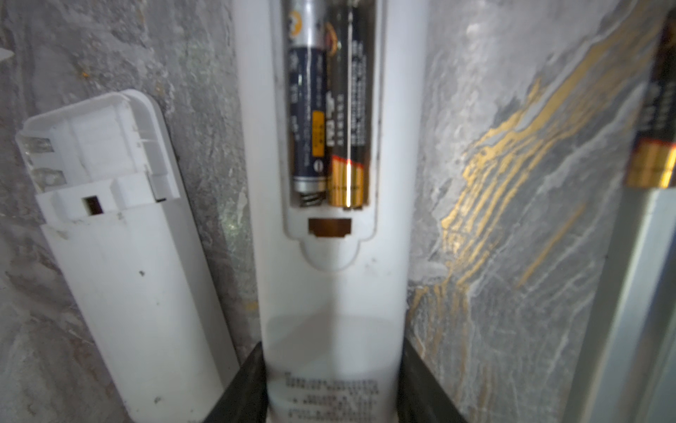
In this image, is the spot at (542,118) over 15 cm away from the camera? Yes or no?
No.
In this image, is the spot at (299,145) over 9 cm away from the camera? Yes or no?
No.
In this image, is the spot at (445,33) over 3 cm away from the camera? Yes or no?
Yes.
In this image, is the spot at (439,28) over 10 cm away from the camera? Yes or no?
No.
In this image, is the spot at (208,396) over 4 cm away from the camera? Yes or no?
Yes.
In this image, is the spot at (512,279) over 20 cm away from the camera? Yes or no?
No.
